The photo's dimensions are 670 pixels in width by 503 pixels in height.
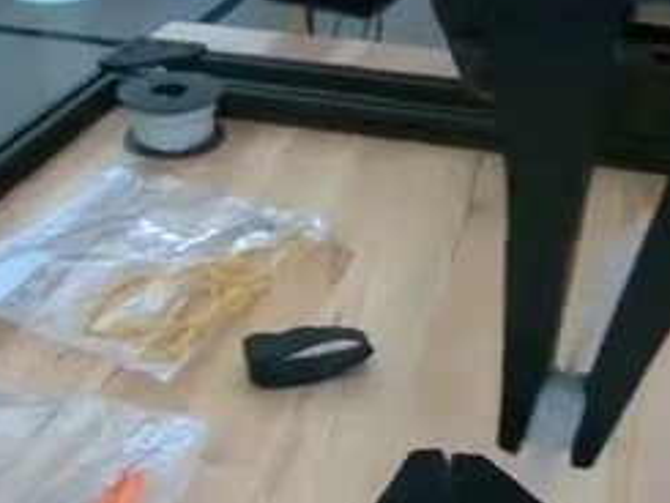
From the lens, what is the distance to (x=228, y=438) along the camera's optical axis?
365 mm

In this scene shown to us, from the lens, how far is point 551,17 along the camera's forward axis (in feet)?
0.455

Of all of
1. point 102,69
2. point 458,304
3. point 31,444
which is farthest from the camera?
point 102,69

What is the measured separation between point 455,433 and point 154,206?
0.251 m

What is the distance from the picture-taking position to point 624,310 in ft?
0.464

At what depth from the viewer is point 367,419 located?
0.375 metres

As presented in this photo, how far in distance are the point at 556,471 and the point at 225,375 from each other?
0.152 meters

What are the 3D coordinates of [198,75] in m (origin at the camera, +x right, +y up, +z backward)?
(-0.094, 0.120, -0.634)

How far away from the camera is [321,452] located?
1.177ft

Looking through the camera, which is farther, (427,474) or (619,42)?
(619,42)

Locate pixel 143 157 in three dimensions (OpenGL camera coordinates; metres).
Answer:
(-0.124, 0.060, -0.593)

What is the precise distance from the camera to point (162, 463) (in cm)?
34.6

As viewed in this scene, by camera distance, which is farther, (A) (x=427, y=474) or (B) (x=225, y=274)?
(B) (x=225, y=274)

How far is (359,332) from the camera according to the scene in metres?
0.406

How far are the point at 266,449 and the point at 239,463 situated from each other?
1.4 cm

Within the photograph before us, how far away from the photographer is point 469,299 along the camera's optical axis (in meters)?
0.454

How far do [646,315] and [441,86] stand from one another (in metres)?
0.534

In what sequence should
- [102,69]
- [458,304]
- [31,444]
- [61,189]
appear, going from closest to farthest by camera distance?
1. [31,444]
2. [458,304]
3. [61,189]
4. [102,69]

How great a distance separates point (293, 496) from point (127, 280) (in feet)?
0.583

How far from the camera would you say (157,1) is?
349.0cm

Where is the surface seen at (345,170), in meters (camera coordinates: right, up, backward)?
(0.008, 0.050, -0.576)

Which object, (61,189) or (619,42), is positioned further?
(61,189)

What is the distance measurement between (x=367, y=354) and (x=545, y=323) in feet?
0.856
